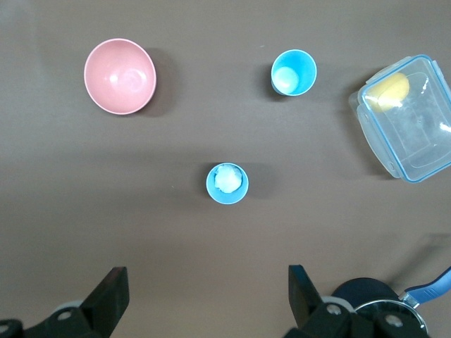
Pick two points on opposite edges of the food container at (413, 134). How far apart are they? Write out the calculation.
Actual size ≈ 20.6 cm
Opposite edges: (385, 68), (437, 172)
Size in the image = √((437 − 385)² + (172 − 68)²) = 116 px
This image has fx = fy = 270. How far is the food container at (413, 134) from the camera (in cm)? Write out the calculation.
Depth = focal length × actual size / size in the image = 270 × 20.6 / 116 = 47.9 cm
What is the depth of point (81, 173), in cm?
58.3
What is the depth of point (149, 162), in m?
0.574
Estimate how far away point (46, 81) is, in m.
0.555
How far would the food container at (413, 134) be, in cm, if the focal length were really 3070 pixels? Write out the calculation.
Depth = focal length × actual size / size in the image = 3070 × 20.6 / 116 = 545.2 cm
